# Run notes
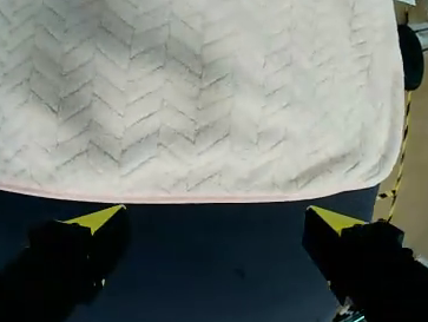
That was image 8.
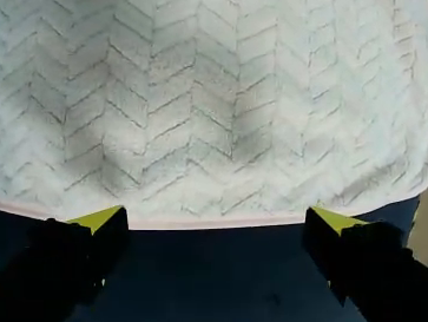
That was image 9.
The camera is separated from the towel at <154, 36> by 0.135 metres.
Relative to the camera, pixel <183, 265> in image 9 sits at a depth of 0.173 metres.
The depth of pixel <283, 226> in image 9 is 0.183 metres.
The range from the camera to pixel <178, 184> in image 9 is 0.152 metres.
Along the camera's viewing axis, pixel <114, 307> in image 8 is 0.210 metres out.
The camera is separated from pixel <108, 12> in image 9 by 0.127 metres.
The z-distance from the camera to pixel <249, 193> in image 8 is 0.209 metres.
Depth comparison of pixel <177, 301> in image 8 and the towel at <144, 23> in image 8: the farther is pixel <177, 301> in image 8.
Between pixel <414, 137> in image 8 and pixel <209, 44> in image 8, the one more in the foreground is pixel <209, 44> in image 8.
